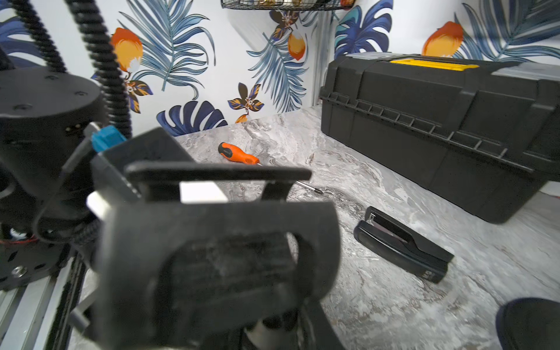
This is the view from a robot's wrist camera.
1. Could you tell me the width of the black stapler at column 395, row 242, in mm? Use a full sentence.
The real-world width of the black stapler at column 395, row 242 is close to 48 mm.
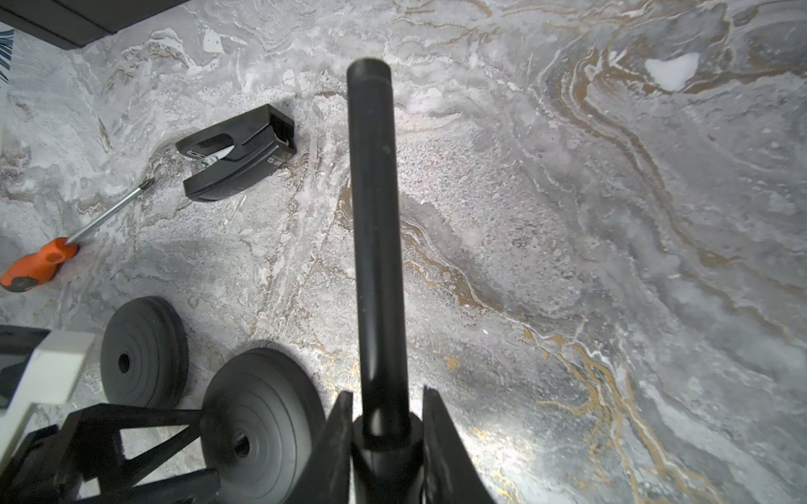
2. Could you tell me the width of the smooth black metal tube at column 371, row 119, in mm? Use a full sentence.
The real-world width of the smooth black metal tube at column 371, row 119 is close to 13 mm.
